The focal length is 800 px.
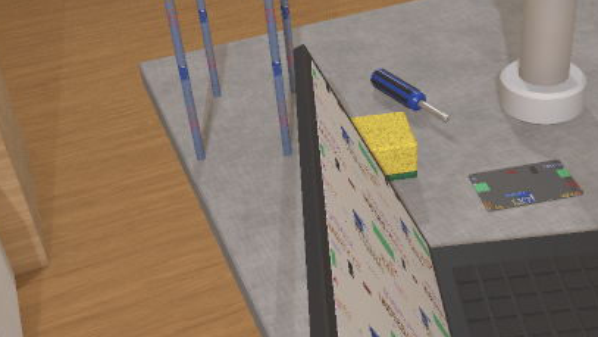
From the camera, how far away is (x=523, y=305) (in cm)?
53.8

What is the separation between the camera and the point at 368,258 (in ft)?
1.329

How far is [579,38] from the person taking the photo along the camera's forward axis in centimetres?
88.1

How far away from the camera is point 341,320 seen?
1.050ft

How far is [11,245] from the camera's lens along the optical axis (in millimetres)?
1941

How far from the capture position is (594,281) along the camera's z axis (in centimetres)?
54.9
